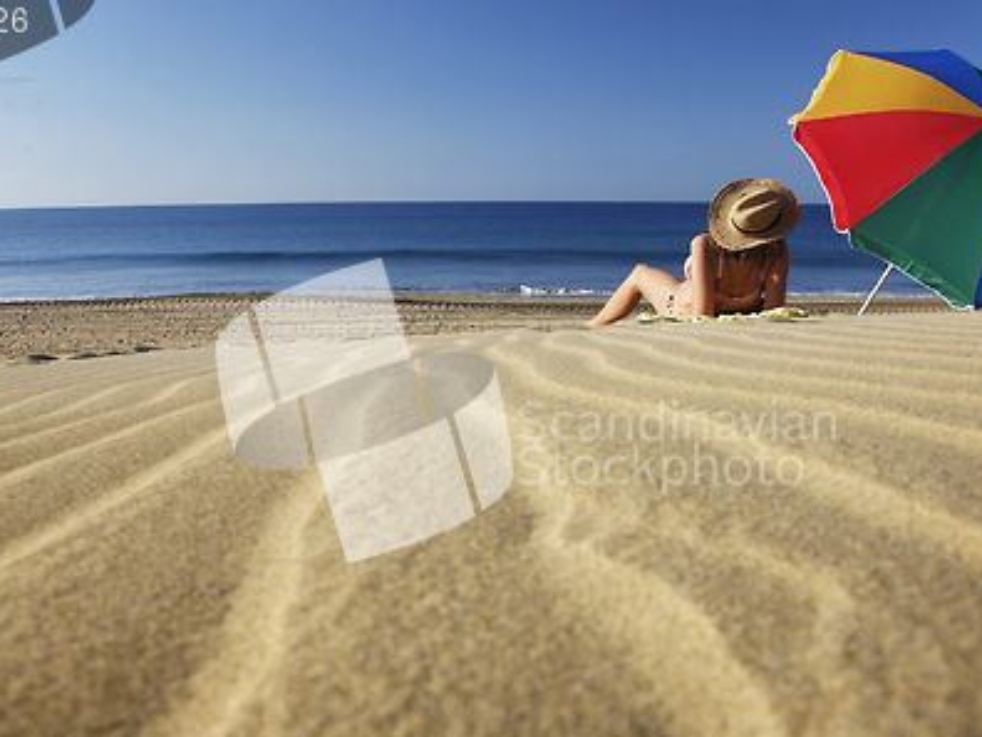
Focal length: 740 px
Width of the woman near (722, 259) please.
46cm
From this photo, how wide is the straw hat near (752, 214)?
36cm
